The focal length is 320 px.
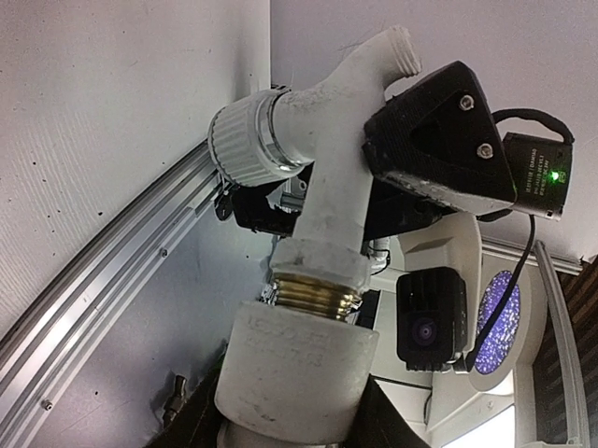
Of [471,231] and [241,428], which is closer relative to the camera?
[241,428]

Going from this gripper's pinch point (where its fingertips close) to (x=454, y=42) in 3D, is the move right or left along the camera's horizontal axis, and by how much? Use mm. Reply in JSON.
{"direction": "right", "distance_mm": 314}

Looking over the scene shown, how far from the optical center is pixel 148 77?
0.311 m

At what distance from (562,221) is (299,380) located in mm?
868

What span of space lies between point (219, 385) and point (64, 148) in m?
0.266

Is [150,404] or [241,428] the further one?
[150,404]

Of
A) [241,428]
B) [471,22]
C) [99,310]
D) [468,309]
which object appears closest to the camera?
[241,428]

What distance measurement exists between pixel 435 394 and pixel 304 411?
5.428m

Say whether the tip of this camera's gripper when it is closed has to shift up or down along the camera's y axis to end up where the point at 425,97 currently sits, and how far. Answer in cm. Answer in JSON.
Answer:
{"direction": "up", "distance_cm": 9.1}

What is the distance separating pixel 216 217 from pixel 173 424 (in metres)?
0.476

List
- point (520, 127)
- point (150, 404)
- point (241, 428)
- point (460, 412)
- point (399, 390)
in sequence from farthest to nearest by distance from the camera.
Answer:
point (399, 390) → point (460, 412) → point (520, 127) → point (150, 404) → point (241, 428)

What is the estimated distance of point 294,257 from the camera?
79 millimetres

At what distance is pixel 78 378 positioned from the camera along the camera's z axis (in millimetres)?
268

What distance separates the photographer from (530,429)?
1692mm

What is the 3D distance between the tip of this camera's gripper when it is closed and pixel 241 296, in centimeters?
65.1

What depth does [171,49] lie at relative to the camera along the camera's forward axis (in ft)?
1.082

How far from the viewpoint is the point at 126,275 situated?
338 mm

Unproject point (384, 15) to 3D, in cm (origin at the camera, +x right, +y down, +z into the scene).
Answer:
(18.0, -39.2, 51.1)

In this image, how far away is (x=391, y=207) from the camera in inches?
6.35

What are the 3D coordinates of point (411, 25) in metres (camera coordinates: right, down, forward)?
(0.232, -0.371, 0.505)

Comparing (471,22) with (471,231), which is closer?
(471,231)

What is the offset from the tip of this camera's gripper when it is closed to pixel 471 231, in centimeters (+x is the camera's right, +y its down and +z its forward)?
(9.8, -4.4, 6.2)

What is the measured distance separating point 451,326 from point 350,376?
3.90 inches

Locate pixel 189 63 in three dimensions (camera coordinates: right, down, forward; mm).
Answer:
(-135, -206, 372)

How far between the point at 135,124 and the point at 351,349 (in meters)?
0.336

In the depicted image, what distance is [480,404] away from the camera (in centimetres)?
278.8

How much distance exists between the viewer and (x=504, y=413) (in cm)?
225.1
